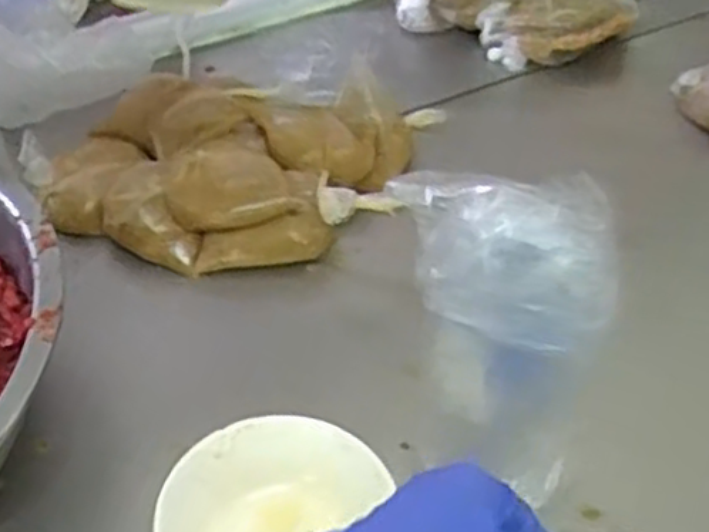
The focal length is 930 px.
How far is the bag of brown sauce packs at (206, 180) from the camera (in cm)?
82.1
